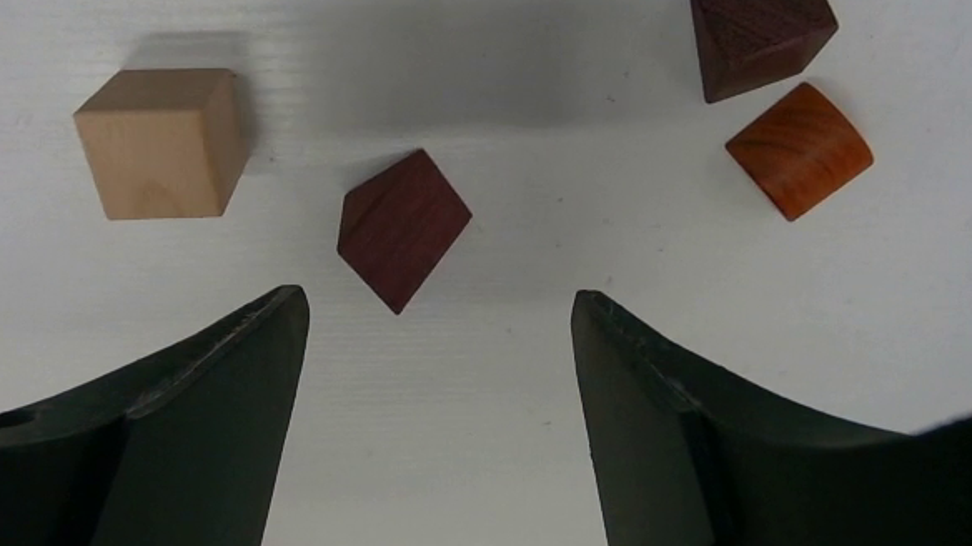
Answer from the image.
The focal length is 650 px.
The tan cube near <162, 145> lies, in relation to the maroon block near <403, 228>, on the left side of it in the image.
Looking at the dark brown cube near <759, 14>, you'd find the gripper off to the left in this shot.
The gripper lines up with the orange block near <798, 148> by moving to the right.
